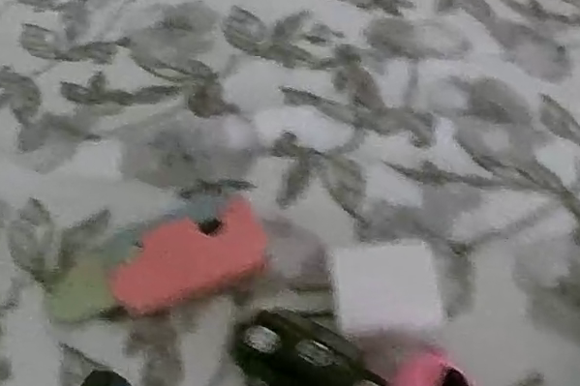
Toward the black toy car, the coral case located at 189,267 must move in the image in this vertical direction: down.
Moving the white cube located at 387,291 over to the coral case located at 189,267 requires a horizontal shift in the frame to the left.
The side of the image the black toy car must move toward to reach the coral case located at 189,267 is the left.
